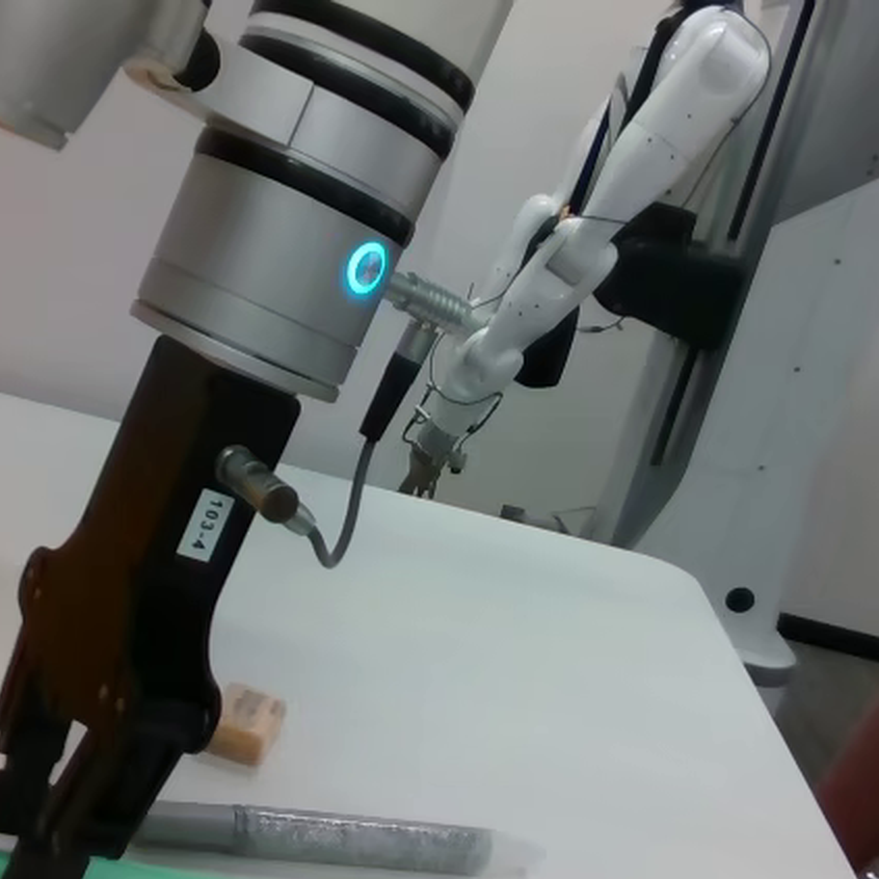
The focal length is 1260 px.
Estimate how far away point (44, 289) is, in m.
0.783
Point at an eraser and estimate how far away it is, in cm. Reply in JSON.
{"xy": [252, 715], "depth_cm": 43.7}
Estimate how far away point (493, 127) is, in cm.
265.6
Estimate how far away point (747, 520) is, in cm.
201.8
